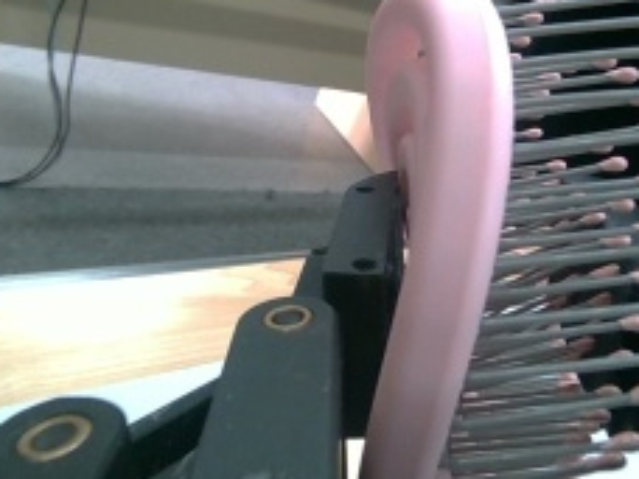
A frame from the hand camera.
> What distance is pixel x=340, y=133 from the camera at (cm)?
229.7 cm
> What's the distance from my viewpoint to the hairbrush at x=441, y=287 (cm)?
6.4 cm
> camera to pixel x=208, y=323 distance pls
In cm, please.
43.9 cm
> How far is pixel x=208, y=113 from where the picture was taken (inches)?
83.9 in
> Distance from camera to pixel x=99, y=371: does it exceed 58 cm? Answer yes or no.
no
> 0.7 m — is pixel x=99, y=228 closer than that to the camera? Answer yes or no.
no
